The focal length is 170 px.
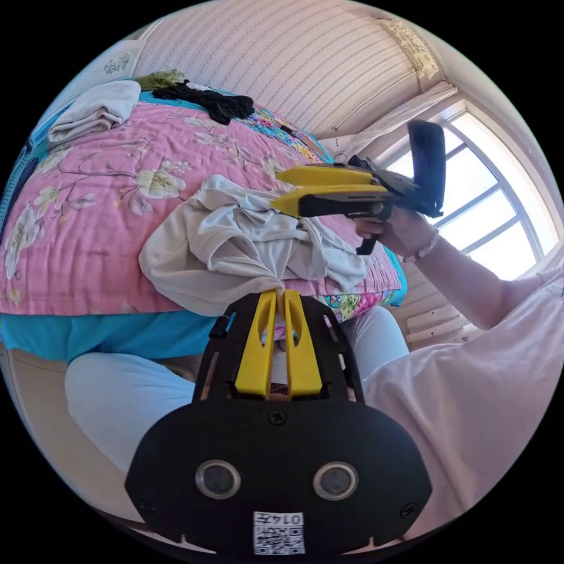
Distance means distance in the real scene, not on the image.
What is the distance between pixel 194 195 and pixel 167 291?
0.163 m

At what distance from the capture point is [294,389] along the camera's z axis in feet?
0.195

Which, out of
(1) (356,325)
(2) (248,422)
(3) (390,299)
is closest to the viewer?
(2) (248,422)

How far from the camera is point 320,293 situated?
368 millimetres

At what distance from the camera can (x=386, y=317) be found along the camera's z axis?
20.15 inches

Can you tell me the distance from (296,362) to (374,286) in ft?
1.984

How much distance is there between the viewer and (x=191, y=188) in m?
0.242

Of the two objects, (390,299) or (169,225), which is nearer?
(169,225)

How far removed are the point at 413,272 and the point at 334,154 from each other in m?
1.602

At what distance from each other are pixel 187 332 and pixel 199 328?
18 mm

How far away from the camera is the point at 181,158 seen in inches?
9.74

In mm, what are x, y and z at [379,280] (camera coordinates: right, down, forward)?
(393, -27, 612)

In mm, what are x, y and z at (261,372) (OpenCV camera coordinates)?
(-10, 37, 65)

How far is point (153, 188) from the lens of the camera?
195mm

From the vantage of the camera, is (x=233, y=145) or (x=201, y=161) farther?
(x=233, y=145)

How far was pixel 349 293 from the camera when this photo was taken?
0.454m

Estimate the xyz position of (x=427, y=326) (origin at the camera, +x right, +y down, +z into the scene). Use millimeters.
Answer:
(1284, 348, 1114)

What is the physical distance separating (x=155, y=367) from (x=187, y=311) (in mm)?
101

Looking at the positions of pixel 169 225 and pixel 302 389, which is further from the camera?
pixel 169 225

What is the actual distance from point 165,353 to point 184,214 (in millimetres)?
204

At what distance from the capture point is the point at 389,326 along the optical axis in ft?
1.541

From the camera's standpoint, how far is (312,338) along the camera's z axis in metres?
0.082

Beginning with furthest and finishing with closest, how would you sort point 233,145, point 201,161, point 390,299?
point 390,299
point 233,145
point 201,161
